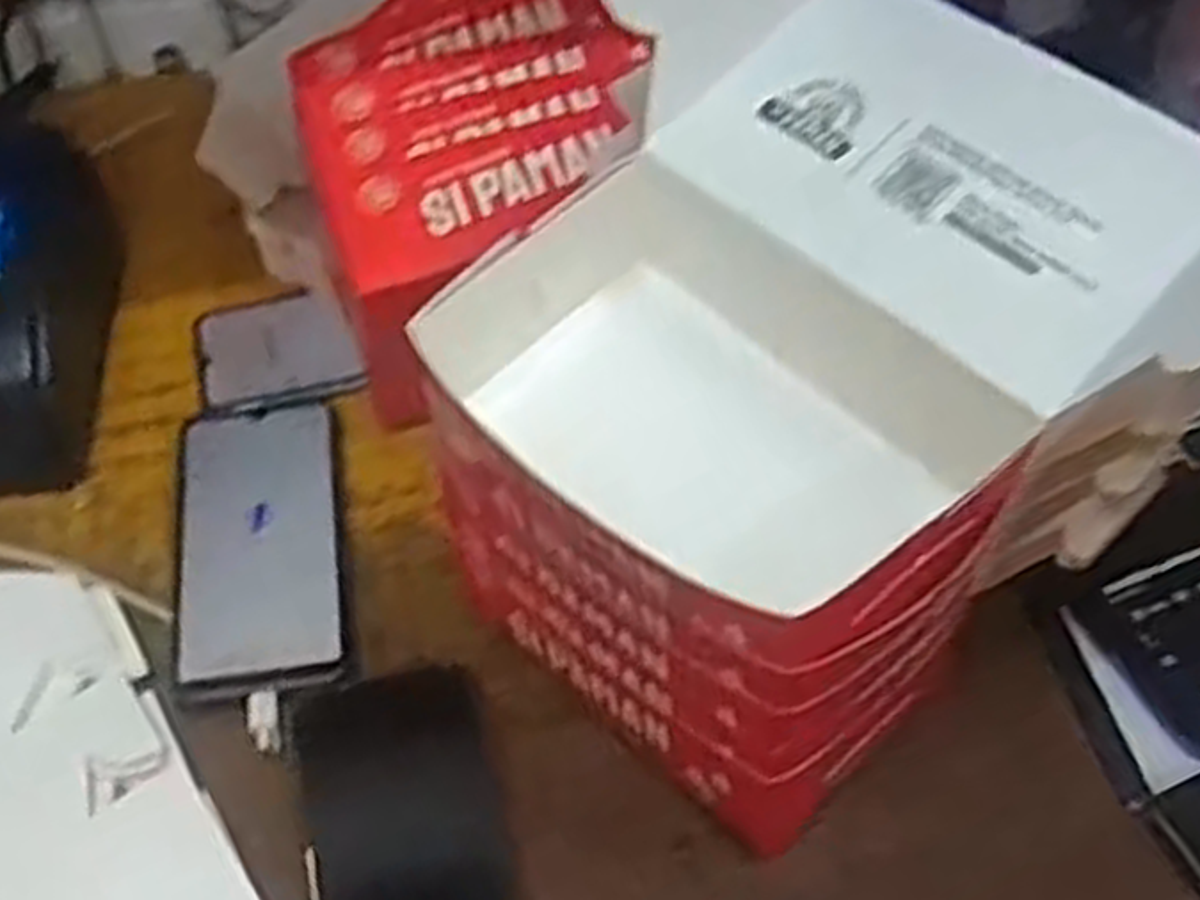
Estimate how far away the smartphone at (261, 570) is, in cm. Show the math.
Opposite edges: (244, 413), (259, 689)
Physical span parallel to the image plane ~ 12.8 cm
Span in the image = sqrt((259 - 244)**2 + (689 - 413)**2) = 276 px
Focal length ~ 1390 px
Distance from the camera = focal length * physical span / span in the image = 1390 * 12.8 / 276 = 64.5 cm
